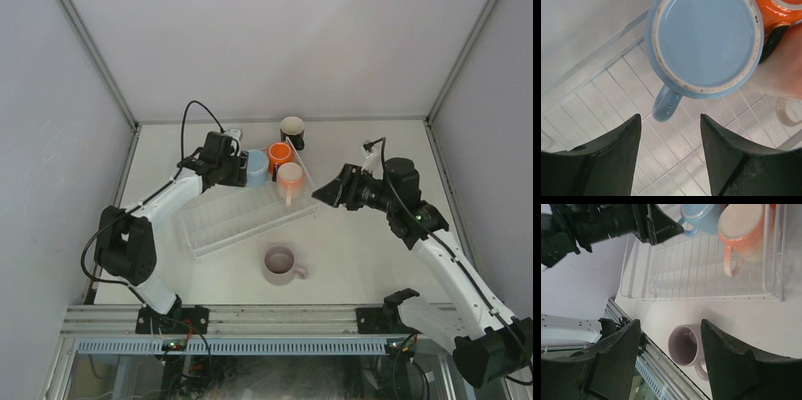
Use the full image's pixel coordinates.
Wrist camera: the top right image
Operator: Which side would I find the light blue ceramic mug @ 704,45 on relative to my fingers, left or right?
Robot: Right.
Operator: Would the hand remain short of the light blue ceramic mug @ 704,45 following a 5.7 cm forward move along its axis? True or false?
Robot: False.
